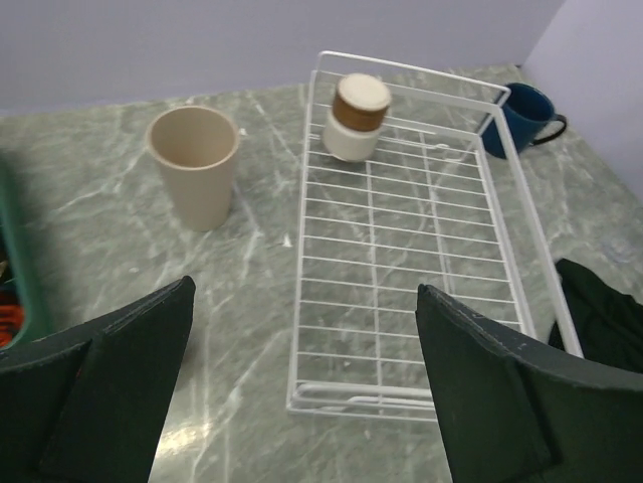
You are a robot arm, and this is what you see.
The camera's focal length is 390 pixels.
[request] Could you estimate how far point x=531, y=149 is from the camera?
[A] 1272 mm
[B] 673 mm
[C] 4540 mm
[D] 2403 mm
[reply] [B] 673 mm
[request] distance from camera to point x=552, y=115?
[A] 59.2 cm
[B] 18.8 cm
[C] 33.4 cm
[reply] [A] 59.2 cm
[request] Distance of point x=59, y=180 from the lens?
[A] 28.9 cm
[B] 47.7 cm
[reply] [B] 47.7 cm
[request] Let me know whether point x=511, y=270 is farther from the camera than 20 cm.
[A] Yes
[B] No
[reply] [A] Yes
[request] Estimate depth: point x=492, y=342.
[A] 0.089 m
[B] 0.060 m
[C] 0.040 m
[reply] [A] 0.089 m
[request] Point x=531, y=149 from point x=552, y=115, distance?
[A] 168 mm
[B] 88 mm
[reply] [B] 88 mm
